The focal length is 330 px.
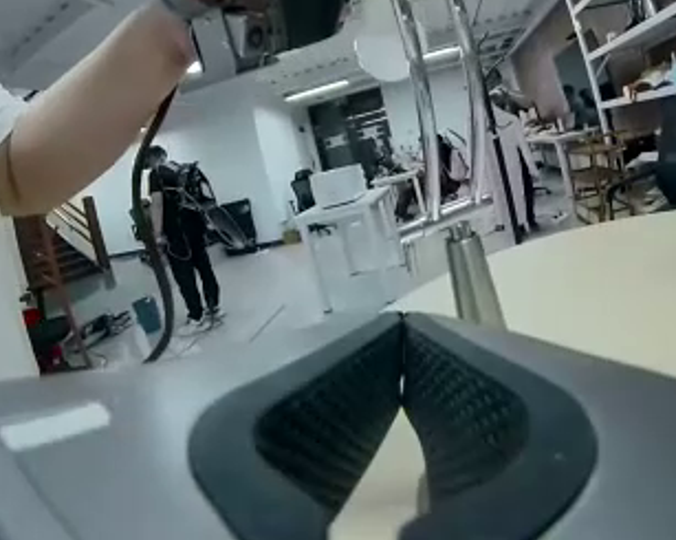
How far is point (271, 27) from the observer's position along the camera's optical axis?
19.0cm

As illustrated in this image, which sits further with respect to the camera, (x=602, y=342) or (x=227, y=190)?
(x=227, y=190)

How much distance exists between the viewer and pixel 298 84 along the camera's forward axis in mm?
4246

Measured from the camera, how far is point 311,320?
2.563m

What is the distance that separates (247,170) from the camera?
5.023m

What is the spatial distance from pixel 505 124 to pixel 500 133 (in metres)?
0.070

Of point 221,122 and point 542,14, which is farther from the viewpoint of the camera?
point 221,122

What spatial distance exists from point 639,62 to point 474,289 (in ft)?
10.704

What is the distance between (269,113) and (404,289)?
357.4 centimetres

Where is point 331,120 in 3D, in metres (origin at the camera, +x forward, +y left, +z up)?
(4.509, 0.149, 2.135)

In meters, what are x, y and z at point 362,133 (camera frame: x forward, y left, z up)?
(4.438, -0.309, 1.911)

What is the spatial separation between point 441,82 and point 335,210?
298.7 centimetres

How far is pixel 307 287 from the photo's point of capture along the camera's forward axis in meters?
3.255

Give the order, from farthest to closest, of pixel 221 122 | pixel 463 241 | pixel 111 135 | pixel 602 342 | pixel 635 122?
pixel 221 122 → pixel 635 122 → pixel 602 342 → pixel 111 135 → pixel 463 241

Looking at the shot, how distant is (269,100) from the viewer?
4568 mm

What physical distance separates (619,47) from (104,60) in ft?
9.099

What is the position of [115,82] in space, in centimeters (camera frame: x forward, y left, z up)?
(21.4, 18.1, 12.9)

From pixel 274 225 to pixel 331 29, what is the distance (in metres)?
5.176

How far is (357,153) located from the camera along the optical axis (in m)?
4.572

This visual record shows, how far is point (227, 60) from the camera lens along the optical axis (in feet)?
0.634

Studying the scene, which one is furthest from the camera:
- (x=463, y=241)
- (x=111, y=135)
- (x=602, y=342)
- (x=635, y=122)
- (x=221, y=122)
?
(x=221, y=122)

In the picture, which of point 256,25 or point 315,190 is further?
point 315,190

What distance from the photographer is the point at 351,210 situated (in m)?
2.225
